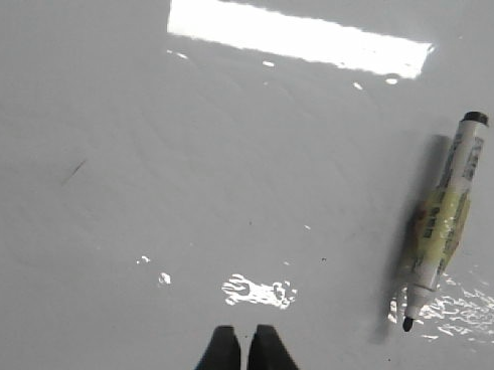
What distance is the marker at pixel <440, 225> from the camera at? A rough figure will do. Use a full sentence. The marker at pixel <440, 225> is at a depth of 27 centimeters.
